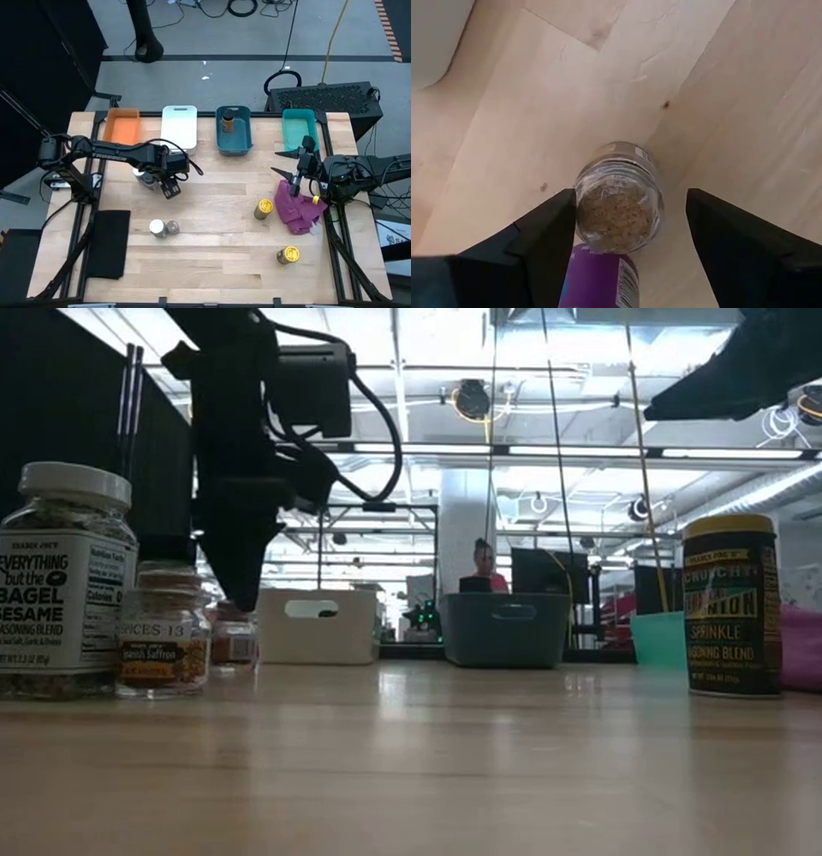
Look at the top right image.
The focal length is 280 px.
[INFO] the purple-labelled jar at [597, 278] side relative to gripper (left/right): left
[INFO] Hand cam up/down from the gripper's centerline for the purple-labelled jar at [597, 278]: down
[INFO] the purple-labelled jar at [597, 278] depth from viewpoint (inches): 4.9
